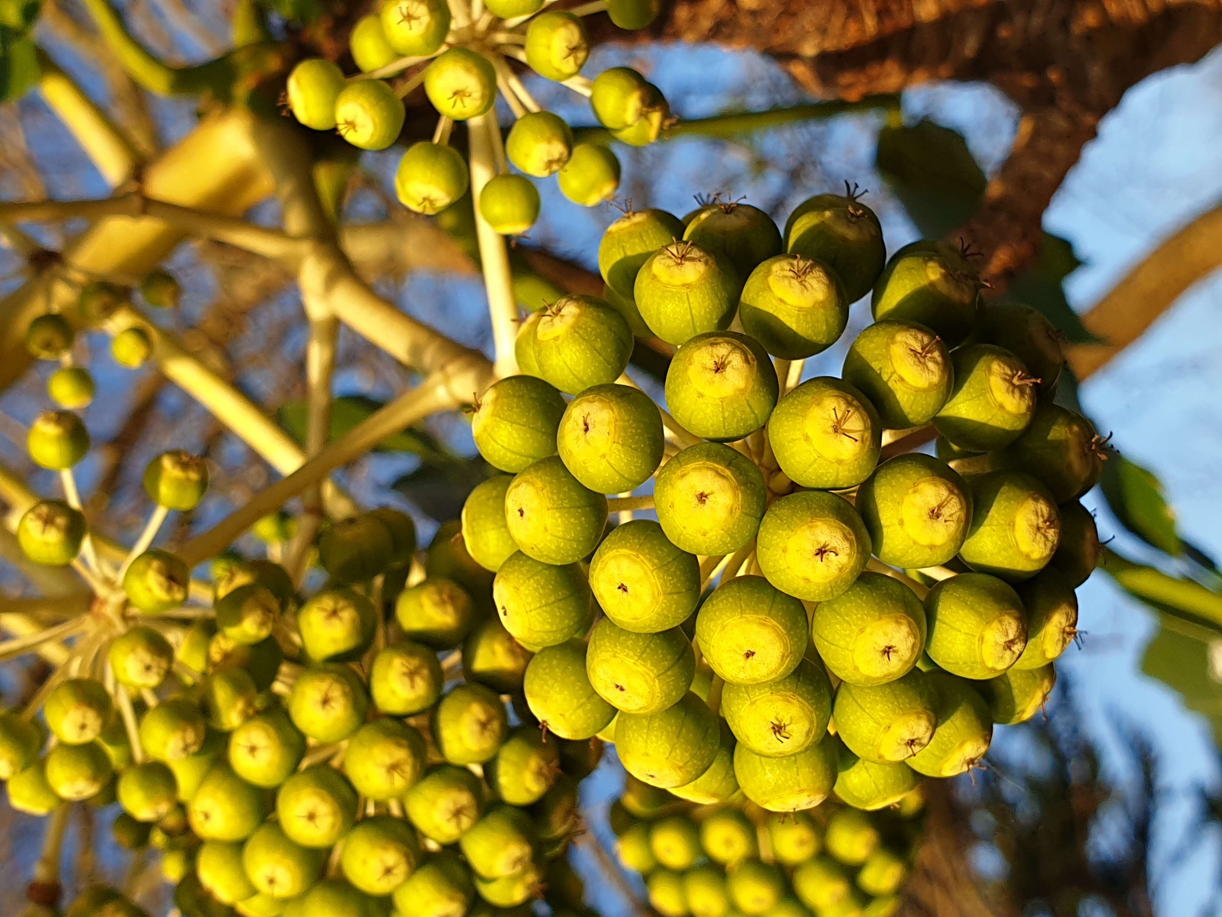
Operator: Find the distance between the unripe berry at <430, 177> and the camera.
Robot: 11.6 cm
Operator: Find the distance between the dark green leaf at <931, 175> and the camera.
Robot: 15.9 cm
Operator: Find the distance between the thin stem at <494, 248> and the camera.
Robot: 12.6 cm
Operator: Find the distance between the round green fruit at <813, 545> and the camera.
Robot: 9.8 cm
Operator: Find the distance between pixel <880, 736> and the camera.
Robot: 10.3 cm
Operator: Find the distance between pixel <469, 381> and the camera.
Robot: 12.7 cm
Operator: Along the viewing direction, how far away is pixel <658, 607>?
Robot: 10.1 cm
